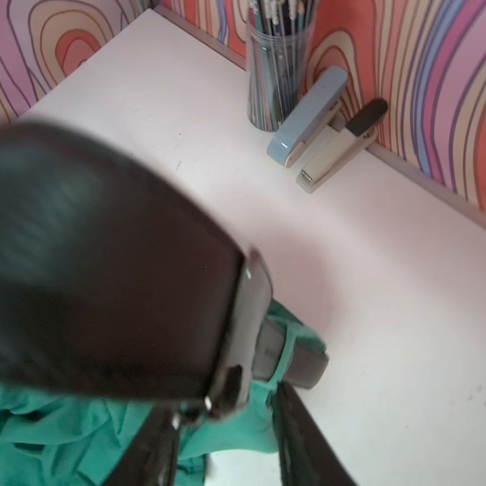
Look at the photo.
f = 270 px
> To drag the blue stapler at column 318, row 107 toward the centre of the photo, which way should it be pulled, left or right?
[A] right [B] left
B
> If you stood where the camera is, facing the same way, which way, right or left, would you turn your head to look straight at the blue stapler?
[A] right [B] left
A
